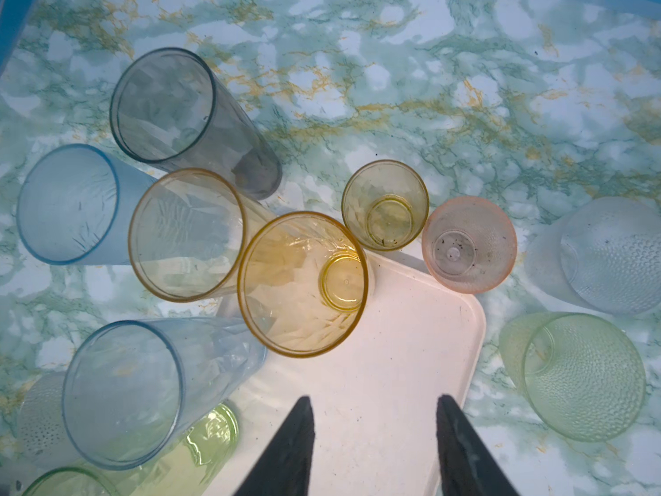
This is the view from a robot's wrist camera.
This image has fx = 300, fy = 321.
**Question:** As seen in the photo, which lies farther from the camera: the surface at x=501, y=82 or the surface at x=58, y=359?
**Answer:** the surface at x=58, y=359

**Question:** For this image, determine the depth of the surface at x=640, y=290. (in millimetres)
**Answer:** 173 mm

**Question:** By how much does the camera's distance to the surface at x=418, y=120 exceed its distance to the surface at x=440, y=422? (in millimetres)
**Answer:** 235 mm

